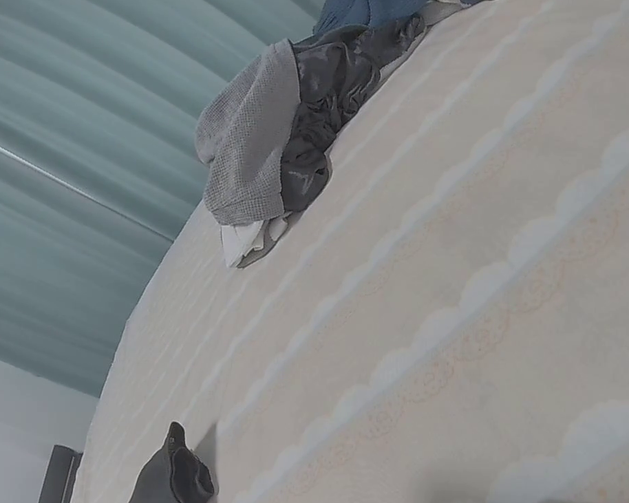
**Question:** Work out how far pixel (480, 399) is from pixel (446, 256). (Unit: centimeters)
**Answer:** 7.7

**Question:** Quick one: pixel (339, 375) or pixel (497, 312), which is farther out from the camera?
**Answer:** pixel (339, 375)

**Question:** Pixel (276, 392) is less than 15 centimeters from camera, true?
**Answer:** no

